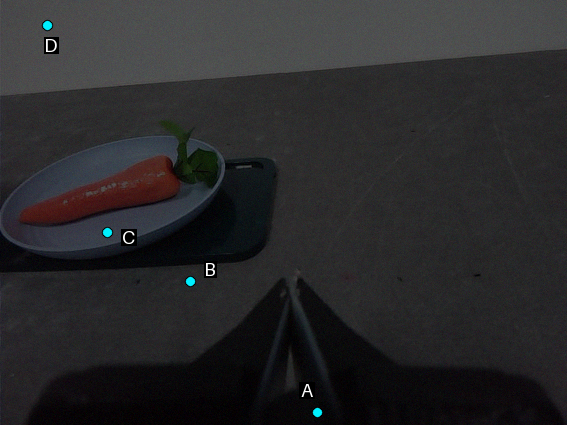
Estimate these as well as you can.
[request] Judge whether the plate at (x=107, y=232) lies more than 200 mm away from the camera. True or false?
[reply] true
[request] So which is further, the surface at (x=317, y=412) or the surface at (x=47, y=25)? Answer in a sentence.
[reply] The surface at (x=47, y=25) is further away.
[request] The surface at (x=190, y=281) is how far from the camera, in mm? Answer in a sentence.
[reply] It's 304 mm away.
